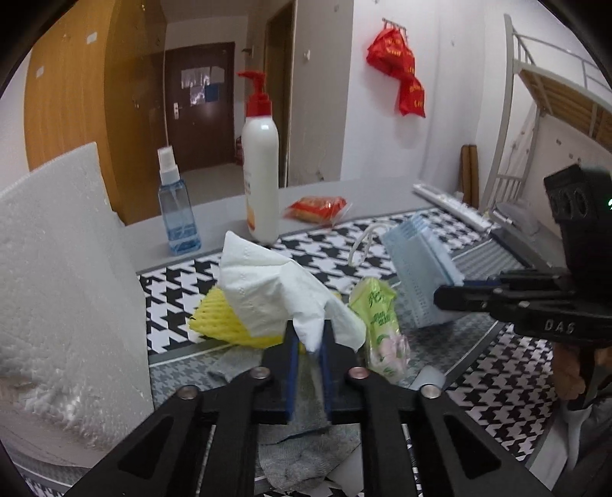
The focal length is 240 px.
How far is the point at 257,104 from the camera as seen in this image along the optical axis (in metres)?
0.20

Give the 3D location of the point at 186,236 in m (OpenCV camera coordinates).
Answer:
(-0.146, -0.035, 0.254)

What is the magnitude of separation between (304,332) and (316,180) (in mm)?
1647

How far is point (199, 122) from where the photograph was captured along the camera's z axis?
8.984 feet

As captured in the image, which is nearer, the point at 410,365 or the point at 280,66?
the point at 410,365

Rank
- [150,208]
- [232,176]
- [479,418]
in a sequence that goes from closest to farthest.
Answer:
[479,418], [150,208], [232,176]

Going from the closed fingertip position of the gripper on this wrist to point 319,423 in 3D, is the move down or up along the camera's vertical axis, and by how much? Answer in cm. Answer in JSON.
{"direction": "down", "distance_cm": 5.5}

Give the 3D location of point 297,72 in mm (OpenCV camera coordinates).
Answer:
(-83, -1515, 1381)

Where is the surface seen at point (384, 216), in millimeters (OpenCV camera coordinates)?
(122, -79, 357)

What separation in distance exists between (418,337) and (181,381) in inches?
7.67

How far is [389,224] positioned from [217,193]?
2.40m

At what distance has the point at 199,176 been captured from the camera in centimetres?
285.0

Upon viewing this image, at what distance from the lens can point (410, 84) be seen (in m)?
1.01

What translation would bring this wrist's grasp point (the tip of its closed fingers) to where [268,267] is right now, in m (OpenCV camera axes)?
(-0.022, -0.034, 0.001)

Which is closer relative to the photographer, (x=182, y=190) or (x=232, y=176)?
(x=182, y=190)

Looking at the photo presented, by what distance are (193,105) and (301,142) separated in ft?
7.48

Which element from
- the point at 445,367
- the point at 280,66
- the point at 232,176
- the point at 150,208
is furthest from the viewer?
the point at 232,176

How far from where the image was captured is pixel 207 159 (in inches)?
123.92

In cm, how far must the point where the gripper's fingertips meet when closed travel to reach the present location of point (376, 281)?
6.8

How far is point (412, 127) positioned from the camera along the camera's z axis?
4.265ft

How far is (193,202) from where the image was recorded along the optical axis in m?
2.18

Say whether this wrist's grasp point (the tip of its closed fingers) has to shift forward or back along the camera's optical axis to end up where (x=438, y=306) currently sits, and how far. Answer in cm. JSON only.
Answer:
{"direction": "forward", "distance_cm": 2.1}

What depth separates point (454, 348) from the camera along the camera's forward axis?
17.0 centimetres

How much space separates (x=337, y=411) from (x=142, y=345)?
0.17m

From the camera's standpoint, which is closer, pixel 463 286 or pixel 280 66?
pixel 463 286

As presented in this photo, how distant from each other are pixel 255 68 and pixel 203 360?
127.35 inches

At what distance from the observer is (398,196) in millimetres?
434
